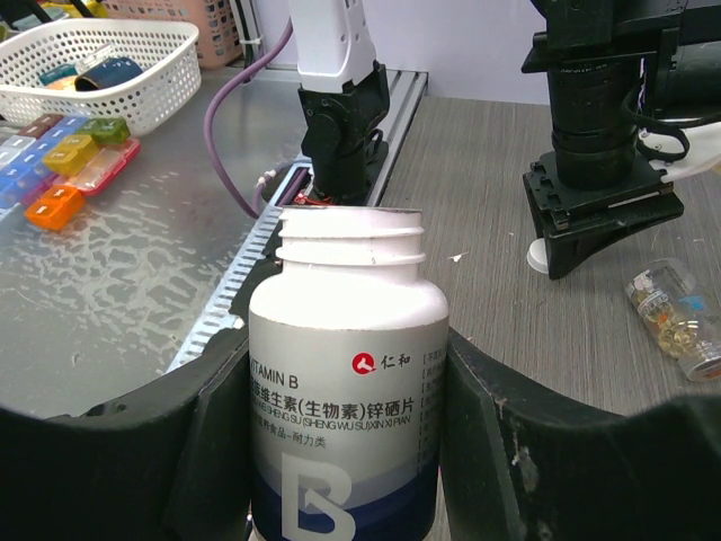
Query: quick check: the spot at pixel [408, 507] or the spot at pixel [385, 173] closer to cam?
Result: the spot at pixel [408, 507]
Query: what's the real distance the spot at pixel [112, 295] to the spot at pixel [385, 173]
(in cm)
Result: 34.2 cm
Query: The spot at pixel [510, 44]: how much farther than the spot at pixel [156, 419], in cm?
Result: 57.1 cm
